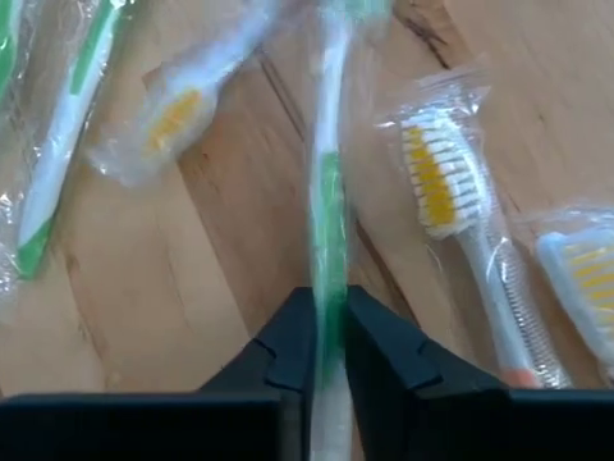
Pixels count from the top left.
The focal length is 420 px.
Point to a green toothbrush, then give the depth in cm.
column 325, row 192, 9.5 cm
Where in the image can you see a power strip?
Not found.
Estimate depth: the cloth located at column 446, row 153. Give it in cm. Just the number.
No cloth in view.
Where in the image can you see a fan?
Not in view.
